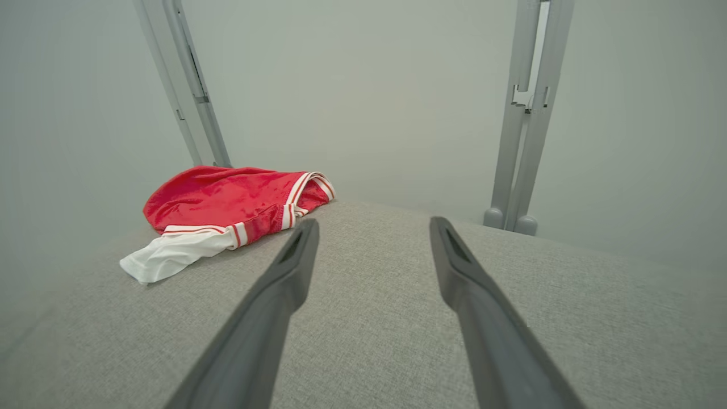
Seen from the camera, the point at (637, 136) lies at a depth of 44.6 centimeters.
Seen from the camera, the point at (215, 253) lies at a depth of 33.9 centimeters.
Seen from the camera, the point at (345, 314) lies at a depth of 24.6 centimeters.
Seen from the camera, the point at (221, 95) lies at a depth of 97.0 centimeters.
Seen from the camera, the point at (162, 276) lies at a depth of 30.9 centimeters.
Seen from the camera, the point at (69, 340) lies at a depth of 25.6 centimeters.
